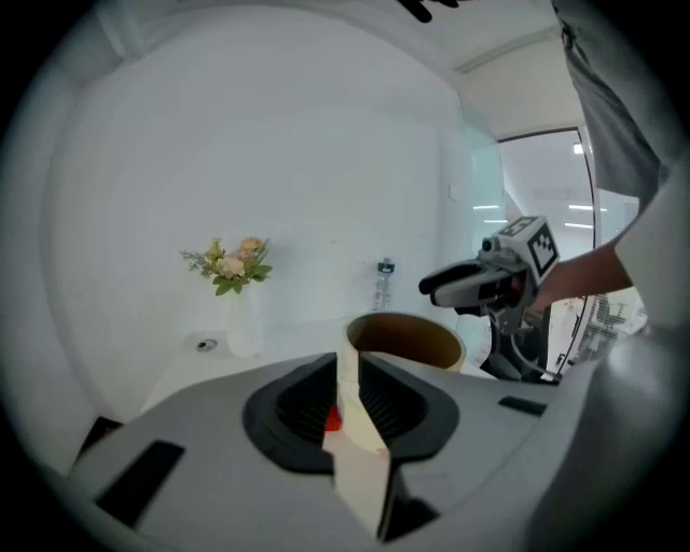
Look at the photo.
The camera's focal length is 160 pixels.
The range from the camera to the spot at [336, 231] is 0.60 m.
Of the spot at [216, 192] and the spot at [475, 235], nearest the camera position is the spot at [216, 192].
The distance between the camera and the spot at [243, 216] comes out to 0.45 m.
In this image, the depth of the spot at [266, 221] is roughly 0.49 m.
